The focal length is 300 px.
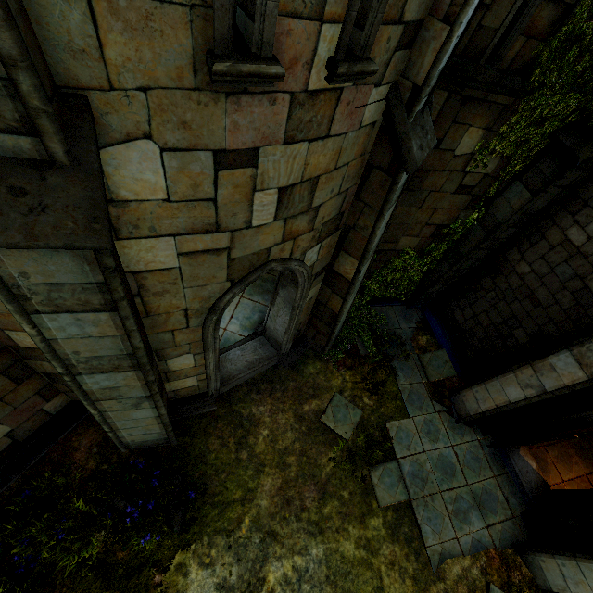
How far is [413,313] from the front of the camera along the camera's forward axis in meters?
9.28

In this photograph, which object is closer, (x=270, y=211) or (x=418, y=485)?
(x=270, y=211)

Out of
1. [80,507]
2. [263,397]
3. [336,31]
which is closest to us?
[336,31]

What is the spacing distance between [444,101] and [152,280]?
5.40 meters

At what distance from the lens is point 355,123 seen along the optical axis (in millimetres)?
3221

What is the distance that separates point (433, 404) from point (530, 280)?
3.77 meters

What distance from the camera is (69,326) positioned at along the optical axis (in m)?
2.81

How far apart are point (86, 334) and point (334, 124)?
325 centimetres

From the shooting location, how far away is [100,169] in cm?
202

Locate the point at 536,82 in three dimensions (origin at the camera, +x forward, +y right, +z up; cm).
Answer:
(481, 388, 346)

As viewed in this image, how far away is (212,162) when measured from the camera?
8.31ft

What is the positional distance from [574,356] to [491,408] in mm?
2117

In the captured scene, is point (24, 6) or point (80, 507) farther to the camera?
point (80, 507)

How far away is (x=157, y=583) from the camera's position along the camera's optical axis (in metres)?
4.87

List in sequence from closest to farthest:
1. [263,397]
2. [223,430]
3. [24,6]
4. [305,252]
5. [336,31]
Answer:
1. [24,6]
2. [336,31]
3. [305,252]
4. [223,430]
5. [263,397]

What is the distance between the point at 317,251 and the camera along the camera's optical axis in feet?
15.8

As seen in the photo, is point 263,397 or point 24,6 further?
point 263,397

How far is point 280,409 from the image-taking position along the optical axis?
7.12 metres

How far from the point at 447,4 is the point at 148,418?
251 inches

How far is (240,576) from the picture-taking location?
16.9ft

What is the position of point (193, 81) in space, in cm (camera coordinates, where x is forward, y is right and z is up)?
(202, -71, 147)

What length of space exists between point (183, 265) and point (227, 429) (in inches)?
183

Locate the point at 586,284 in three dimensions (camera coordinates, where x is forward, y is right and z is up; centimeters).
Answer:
(582, 570, 23)
